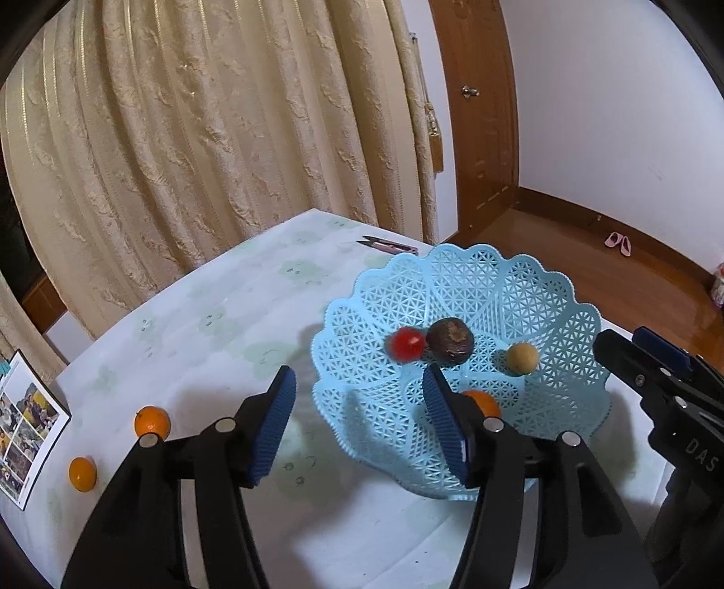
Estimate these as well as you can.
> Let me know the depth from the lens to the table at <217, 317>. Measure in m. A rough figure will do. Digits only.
0.33
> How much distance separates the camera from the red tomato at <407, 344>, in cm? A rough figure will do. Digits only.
21
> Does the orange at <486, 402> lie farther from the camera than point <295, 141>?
No
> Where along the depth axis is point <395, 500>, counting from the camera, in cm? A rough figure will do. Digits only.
14
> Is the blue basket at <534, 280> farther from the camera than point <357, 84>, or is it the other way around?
point <357, 84>
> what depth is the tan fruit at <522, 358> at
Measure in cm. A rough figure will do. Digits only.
18
